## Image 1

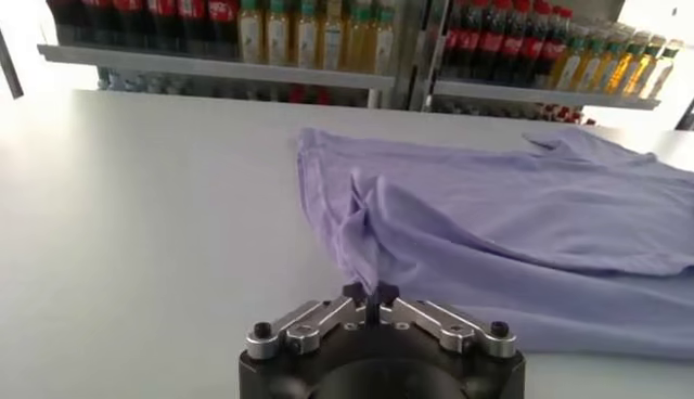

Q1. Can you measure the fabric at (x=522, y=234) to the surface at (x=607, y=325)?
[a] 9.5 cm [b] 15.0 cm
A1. [a] 9.5 cm

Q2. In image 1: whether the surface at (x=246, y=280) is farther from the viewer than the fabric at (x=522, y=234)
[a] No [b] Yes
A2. [a] No

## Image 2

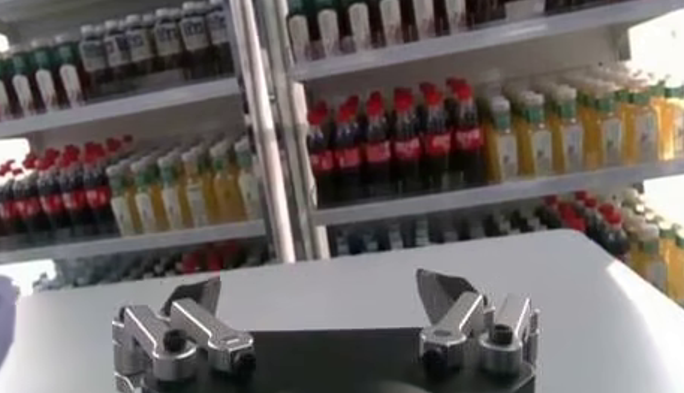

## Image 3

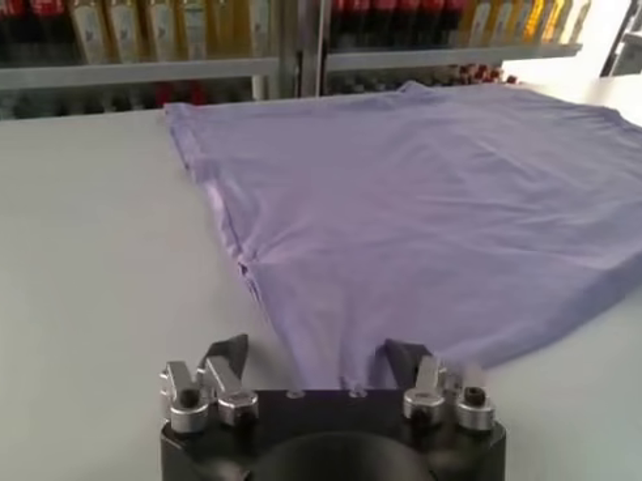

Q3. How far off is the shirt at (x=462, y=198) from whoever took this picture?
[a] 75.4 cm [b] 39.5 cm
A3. [b] 39.5 cm

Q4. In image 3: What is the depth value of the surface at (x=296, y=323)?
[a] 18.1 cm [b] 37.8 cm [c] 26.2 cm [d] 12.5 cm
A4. [c] 26.2 cm

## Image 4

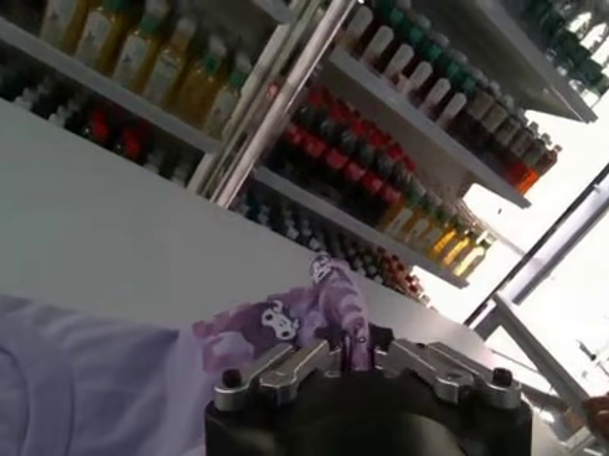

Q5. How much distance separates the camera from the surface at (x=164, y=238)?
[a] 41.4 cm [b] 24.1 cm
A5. [a] 41.4 cm

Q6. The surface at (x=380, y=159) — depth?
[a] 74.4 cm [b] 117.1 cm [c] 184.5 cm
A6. [b] 117.1 cm

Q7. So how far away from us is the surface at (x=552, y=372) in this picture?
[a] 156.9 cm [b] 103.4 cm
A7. [b] 103.4 cm

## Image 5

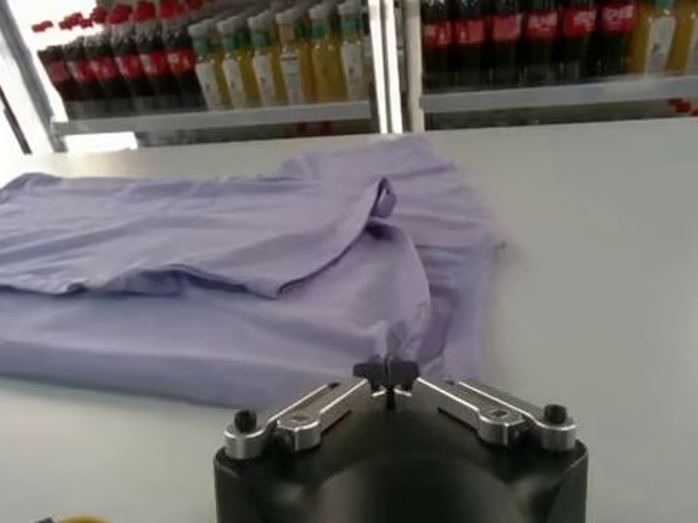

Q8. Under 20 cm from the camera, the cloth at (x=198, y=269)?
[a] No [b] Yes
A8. [a] No

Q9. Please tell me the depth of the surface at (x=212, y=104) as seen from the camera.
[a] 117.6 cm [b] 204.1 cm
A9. [a] 117.6 cm

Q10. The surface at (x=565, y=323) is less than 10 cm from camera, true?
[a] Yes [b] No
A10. [b] No

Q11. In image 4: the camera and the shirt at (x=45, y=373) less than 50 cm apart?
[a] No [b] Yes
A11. [b] Yes

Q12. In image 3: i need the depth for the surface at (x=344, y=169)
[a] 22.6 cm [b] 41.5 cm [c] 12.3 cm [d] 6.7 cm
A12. [b] 41.5 cm

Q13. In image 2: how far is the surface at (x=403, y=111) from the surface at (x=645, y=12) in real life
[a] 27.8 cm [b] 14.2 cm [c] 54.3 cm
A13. [c] 54.3 cm

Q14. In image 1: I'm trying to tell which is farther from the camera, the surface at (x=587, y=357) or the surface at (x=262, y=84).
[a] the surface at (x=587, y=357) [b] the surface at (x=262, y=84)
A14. [b] the surface at (x=262, y=84)

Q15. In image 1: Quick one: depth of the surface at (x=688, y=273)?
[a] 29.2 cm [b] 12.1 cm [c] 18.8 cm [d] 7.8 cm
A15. [a] 29.2 cm

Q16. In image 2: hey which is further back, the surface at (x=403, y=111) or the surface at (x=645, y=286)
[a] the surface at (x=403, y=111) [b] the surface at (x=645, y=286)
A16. [a] the surface at (x=403, y=111)

